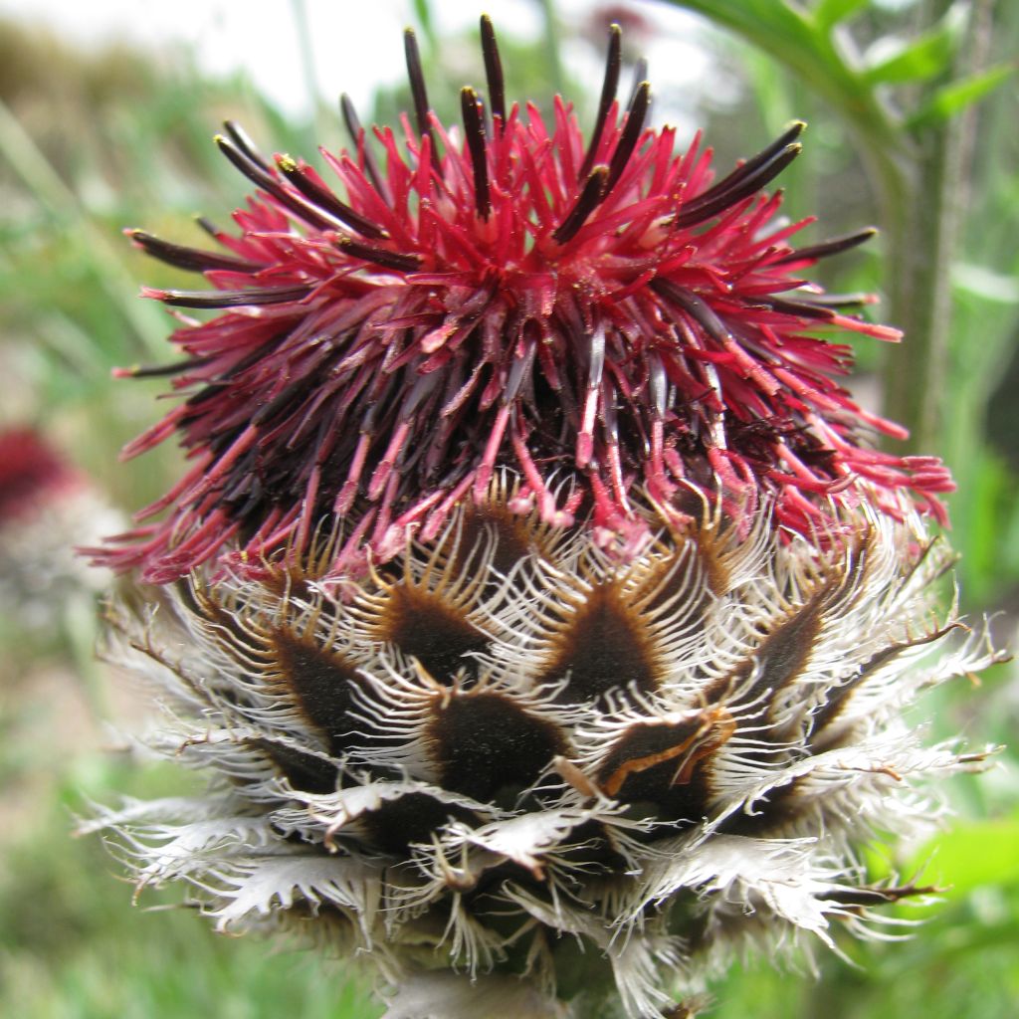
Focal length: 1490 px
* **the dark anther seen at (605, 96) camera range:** 6.1 cm.
